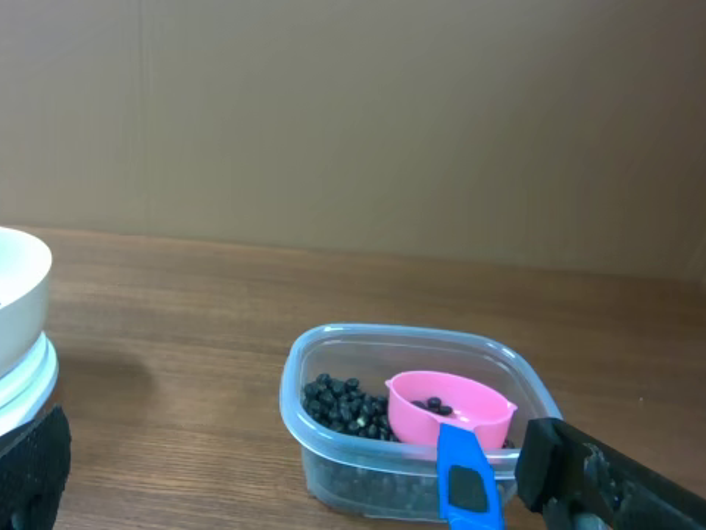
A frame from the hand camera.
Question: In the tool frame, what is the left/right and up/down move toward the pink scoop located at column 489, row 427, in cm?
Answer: right by 10.2cm, down by 11.9cm

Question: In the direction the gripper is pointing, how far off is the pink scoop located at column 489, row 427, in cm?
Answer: 12.9cm

